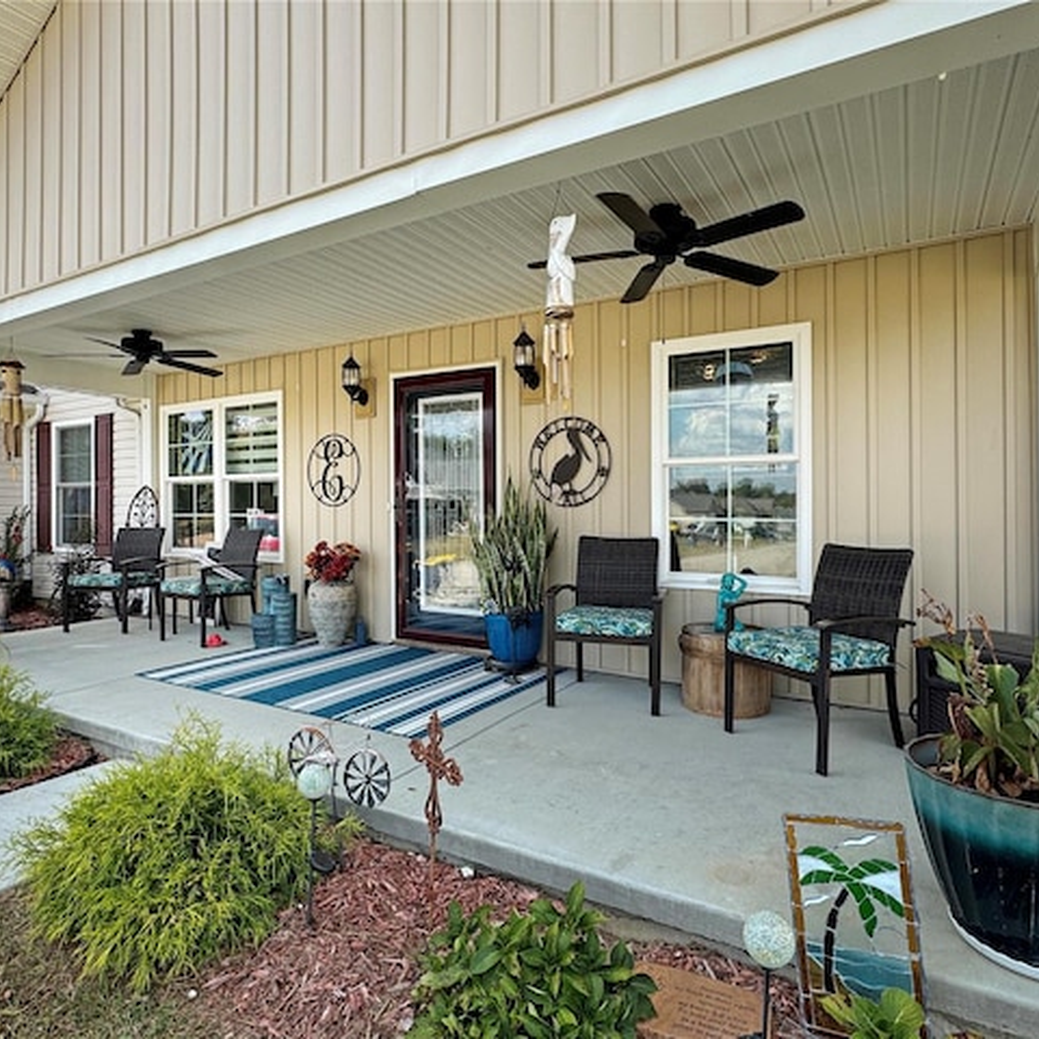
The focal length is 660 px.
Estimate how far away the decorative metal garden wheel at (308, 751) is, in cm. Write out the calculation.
Endpoints: (286, 752), (335, 752)
Real size ≈ 18.4 cm
Apparent size = 335 - 286 = 49 px
Depth = focal length * real size / apparent size = 660 * 18.4 / 49 = 247.8 cm
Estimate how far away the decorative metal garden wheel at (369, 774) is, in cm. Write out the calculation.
Endpoints: (367, 747), (367, 808)
Real size ≈ 22.4 cm
Apparent size = 808 - 747 = 61 px
Depth = focal length * real size / apparent size = 660 * 22.4 / 61 = 242.4 cm
